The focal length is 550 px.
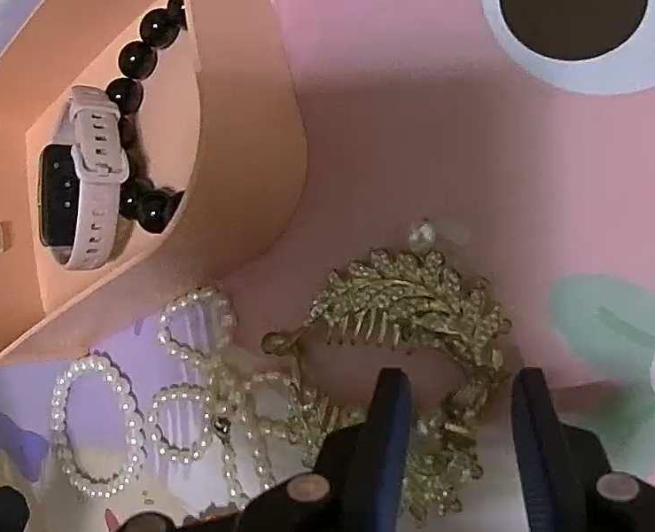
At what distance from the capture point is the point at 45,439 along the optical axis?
255 millimetres

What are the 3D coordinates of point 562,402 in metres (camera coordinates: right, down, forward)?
(0.056, 0.034, 0.121)

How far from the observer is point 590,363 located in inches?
4.63

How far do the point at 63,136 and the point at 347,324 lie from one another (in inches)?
5.74

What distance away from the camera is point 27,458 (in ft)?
0.90

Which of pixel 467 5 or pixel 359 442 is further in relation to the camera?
pixel 467 5

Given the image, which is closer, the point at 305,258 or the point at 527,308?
the point at 527,308

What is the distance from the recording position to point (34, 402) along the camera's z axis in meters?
0.26

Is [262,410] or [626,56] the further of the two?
[262,410]

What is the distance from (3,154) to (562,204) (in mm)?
265

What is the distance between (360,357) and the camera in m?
0.15

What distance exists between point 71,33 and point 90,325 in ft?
0.40

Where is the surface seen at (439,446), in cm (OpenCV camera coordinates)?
(2.7, 4.6, 13.1)

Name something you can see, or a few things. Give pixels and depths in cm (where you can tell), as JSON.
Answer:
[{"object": "tangled pearl string", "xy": [210, 404]}, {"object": "gold leaf hair comb", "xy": [409, 333], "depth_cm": 14.1}]

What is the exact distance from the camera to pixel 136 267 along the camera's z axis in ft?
0.46

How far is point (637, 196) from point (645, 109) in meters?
0.02

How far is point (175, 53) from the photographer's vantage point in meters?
0.19

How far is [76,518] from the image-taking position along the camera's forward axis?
24.4 centimetres
